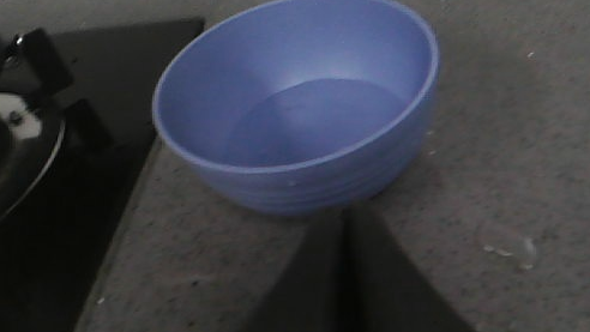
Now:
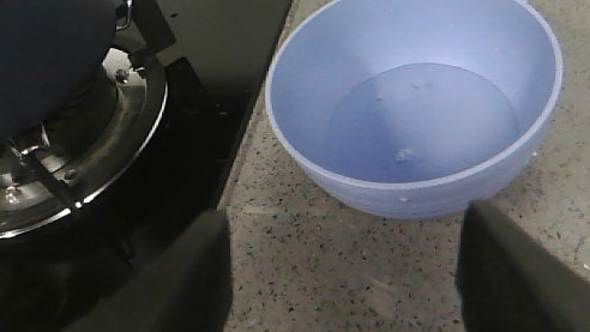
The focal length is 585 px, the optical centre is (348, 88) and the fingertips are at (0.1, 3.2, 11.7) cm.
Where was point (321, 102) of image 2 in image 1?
[220, 117]
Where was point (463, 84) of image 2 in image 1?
[359, 92]
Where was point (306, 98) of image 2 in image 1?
[200, 112]
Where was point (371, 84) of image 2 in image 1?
[271, 100]
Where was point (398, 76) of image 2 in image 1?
[298, 90]
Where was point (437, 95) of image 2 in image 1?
[335, 104]
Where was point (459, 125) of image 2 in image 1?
[352, 123]
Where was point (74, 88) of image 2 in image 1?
out of view
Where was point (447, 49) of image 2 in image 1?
[342, 62]
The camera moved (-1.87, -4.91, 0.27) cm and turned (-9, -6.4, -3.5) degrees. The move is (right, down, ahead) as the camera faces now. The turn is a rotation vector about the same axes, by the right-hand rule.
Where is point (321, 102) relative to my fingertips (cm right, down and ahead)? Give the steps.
Same point in image 1: (220, 117)
Lens distortion: small
Corrected for the turn = (220, 117) rotated by (9, 6.4, 3.5) degrees = (288, 19)
Shift in y = 19 − 102 = -83 px
Pixels from centre = 19 − 88 = -69 px
Depth = (focal length × move down − pixels from centre × move ahead) ÷ shift = (585 × (-4.91) − (-69) × 0.27) ÷ (-83) = (-2872.35 − (-18.63)) ÷ (-83) = -2853.72 ÷ (-83) = 34.4 cm
Right of the camera = (x − centre x) × depth ÷ focal length = (321 − 348) × 34.4 ÷ 585 = -1.6 cm
Down from the camera = (y − centre y) × depth ÷ focal length = (102 − 88) × 34.4 ÷ 585 = 0.8 cm
From the fingertips = (right, down, depth) − fingertips = (-1.6, 0.8, 34.4) − (0.1, 3.2, 11.7) = (-1.7, -2.4, 22.7) cm
Is that point where the fingertips would close? no
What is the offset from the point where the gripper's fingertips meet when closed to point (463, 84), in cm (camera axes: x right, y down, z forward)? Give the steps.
Same point in image 1: (359, 92)
Lens distortion: small
Corrected for the turn = (359, 92) rotated by (9, 6.4, 3.5) degrees = (428, 2)
Shift in y = 2 − 84 = -82 px
Pixels from centre = 2 − 88 = -86 px
Depth = (focal length × move down − pixels from centre × move ahead) ÷ shift = (585 × (-4.91) − (-86) × 0.27) ÷ (-82) = (-2872.35 − (-23.22)) ÷ (-82) = -2849.13 ÷ (-82) = 34.7 cm
Right of the camera = (x − centre x) × depth ÷ focal length = (463 − 348) × 34.7 ÷ 585 = 6.8 cm
Down from the camera = (y − centre y) × depth ÷ focal length = (84 − 88) × 34.7 ÷ 585 = -0.2 cm
From the fingertips = (right, down, depth) − fingertips = (6.8, -0.2, 34.7) − (0.1, 3.2, 11.7) = (6.7, -3.4, 23.0) cm
Is that point where the fingertips would close? no
